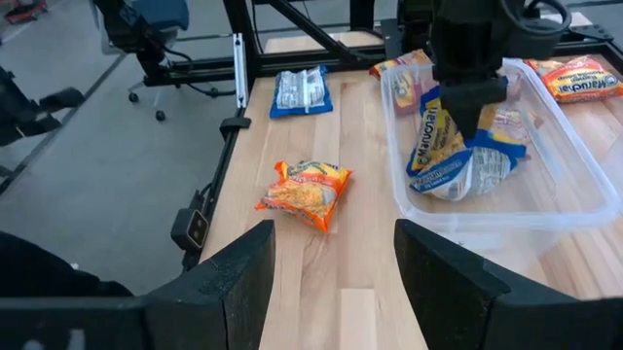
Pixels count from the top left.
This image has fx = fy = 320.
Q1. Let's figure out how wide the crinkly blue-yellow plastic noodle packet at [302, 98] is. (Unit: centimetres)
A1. Somewhere near 10.9 cm.

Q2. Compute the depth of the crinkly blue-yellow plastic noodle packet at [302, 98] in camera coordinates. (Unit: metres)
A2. Estimated at 0.623 m.

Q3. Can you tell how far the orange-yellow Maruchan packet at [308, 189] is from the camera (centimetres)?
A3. It's about 44.5 cm away.

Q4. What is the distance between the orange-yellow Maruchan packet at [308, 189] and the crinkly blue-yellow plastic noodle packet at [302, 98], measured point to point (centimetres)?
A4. Best guess: 24.7 cm.

